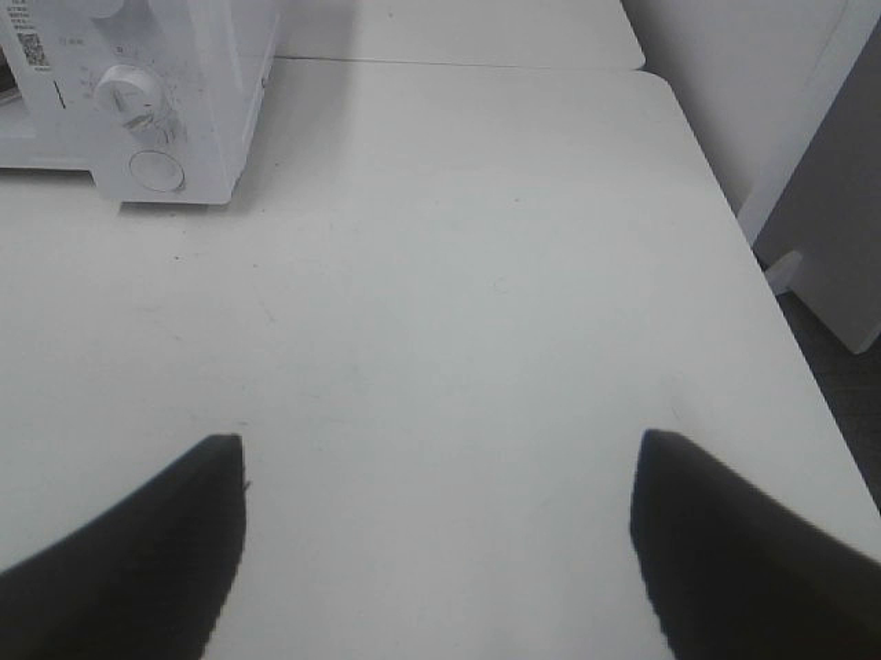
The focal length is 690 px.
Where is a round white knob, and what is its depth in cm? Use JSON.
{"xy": [130, 95], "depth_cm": 42.8}
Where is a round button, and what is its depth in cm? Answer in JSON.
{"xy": [154, 171], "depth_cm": 49.1}
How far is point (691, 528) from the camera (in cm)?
9.9
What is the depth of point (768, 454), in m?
0.416
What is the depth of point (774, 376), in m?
0.457
